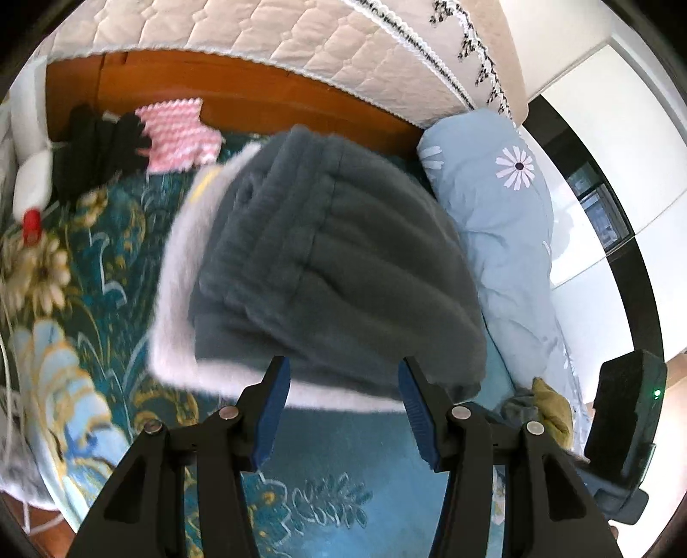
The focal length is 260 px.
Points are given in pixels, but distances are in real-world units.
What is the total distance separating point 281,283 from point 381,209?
0.298 feet

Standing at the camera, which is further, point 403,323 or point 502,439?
point 403,323

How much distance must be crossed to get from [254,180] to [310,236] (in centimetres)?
6.1

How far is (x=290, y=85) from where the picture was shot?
326 mm

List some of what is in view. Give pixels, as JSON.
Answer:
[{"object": "teal floral bedspread", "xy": [103, 274]}]

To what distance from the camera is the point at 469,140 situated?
1.885ft

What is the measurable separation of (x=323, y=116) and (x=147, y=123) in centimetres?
34.1

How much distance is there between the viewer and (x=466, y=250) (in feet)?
2.091

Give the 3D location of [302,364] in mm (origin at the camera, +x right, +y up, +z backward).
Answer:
(-24, -42, -162)

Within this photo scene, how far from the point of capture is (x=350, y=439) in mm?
275

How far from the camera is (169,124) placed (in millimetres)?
253

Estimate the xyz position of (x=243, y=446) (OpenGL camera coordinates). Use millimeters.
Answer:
(-29, -45, -66)

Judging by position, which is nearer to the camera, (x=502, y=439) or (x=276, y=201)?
(x=502, y=439)

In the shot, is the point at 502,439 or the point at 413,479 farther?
the point at 413,479

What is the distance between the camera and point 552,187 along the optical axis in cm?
114.9

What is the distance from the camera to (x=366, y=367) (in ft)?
0.527

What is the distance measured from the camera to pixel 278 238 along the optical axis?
0.138 metres

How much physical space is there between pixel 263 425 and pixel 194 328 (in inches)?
3.59
